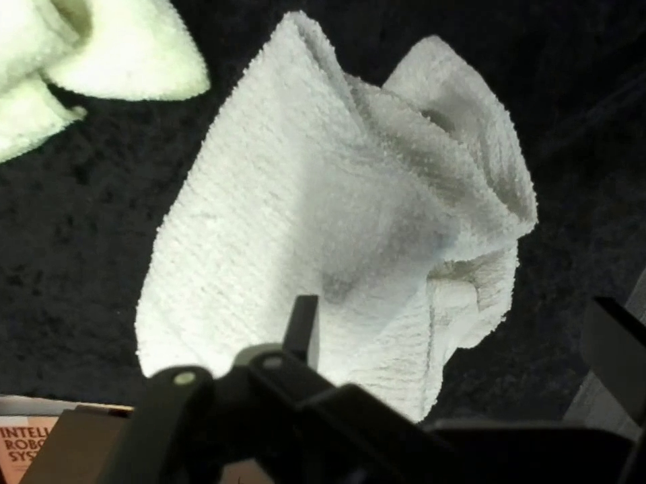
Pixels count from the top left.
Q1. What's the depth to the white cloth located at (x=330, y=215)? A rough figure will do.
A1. 18 cm

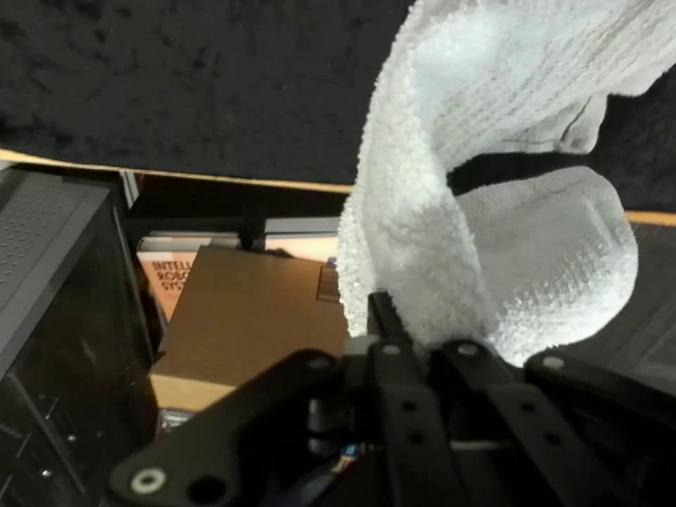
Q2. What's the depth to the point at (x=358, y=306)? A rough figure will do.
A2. 18 cm

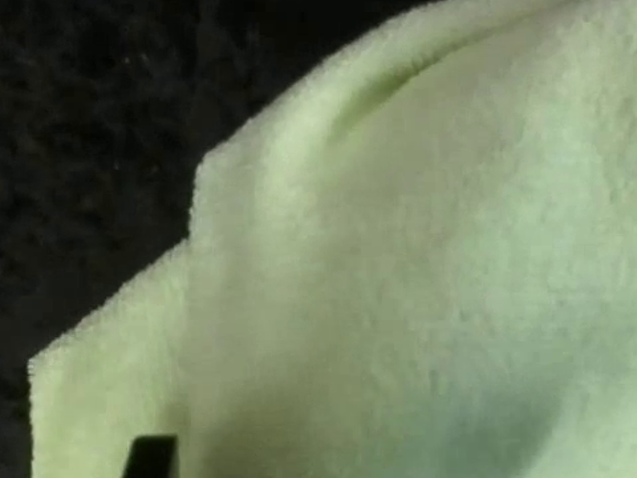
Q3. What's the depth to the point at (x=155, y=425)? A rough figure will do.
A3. 18 cm

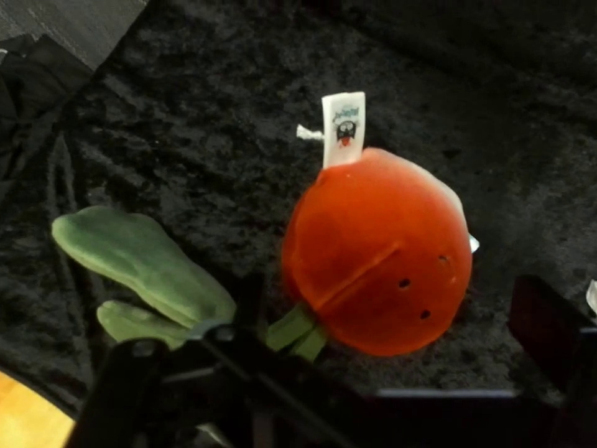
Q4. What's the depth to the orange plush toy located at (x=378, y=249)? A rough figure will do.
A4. 15 cm

